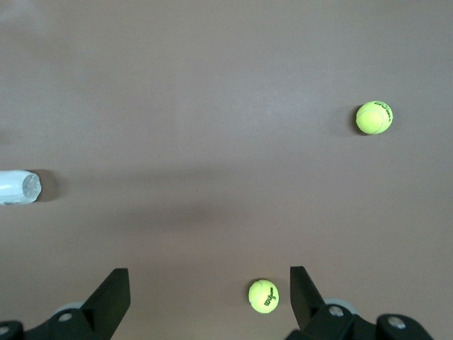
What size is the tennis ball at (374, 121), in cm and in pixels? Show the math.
Physical span ≈ 6.4 cm
Edges: (374, 101), (374, 134)
Apparent span = 134 - 101 = 33 px
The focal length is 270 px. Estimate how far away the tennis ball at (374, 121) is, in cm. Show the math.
Distance = focal length · physical span / apparent span = 270 · 6.4 / 33 = 52.4 cm
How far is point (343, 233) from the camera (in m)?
0.624
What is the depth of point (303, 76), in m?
0.577
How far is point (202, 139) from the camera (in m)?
0.602
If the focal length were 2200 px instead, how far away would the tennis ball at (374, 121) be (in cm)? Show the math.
Distance = focal length · physical span / apparent span = 2200 · 6.4 / 33 = 426.7 cm
